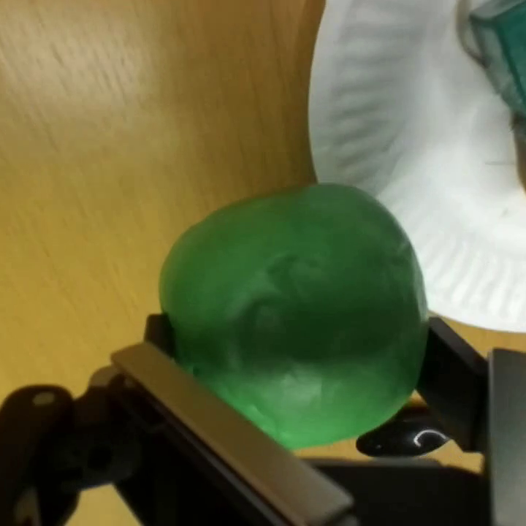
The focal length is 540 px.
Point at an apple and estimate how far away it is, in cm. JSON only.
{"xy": [295, 314], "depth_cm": 13.2}
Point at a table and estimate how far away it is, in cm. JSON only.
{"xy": [54, 292], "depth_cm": 26.5}
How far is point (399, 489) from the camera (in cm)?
8.8
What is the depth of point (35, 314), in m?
0.274
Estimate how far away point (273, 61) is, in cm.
19.3
